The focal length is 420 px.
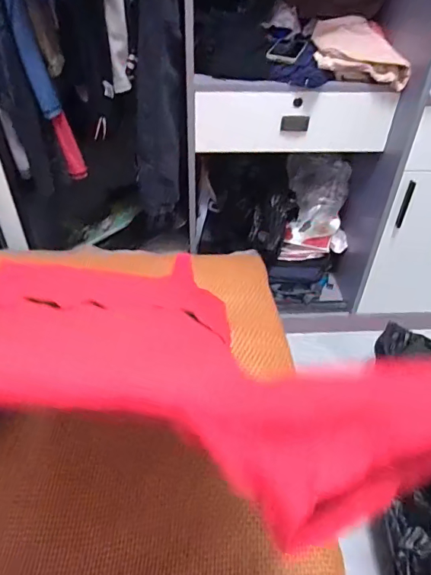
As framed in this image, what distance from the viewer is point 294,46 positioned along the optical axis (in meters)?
1.17

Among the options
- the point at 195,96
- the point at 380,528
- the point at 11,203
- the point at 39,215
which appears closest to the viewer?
the point at 380,528

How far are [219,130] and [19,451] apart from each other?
86.5cm

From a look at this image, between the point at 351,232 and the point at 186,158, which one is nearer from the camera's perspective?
the point at 186,158

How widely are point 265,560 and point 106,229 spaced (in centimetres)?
119.4

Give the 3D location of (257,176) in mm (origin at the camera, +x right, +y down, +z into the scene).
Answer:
(133, -350, 1339)

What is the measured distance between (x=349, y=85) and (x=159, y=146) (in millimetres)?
501

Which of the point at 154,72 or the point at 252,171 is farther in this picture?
the point at 252,171

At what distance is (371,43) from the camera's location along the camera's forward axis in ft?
3.44

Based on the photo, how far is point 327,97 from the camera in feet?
3.48

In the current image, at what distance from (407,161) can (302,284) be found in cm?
52.7

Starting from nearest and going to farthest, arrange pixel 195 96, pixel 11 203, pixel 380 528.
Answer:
1. pixel 380 528
2. pixel 195 96
3. pixel 11 203

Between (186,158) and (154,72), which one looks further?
(186,158)

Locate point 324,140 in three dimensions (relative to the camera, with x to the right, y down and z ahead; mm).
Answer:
(288, -386, 1116)

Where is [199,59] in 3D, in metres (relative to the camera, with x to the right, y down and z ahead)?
(-0.040, -0.586, 1.093)

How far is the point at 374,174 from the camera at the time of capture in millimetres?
1225

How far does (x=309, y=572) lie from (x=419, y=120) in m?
0.95

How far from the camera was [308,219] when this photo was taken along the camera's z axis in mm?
1383

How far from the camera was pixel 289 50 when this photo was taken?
118.3cm

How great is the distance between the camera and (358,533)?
3.270 ft

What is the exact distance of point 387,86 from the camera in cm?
102.4

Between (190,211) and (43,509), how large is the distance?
0.87m

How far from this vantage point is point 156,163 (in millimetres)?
1160
